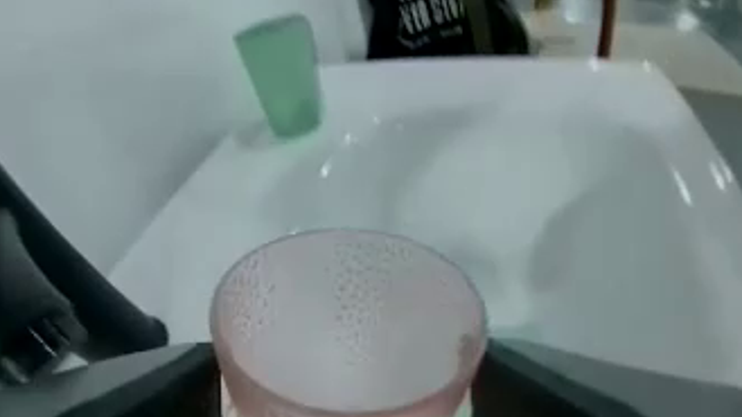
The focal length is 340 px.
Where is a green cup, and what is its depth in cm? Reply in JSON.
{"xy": [278, 48], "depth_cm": 25.0}
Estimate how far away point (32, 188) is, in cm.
18.0
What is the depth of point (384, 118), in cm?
29.8
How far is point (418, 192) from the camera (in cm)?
24.0
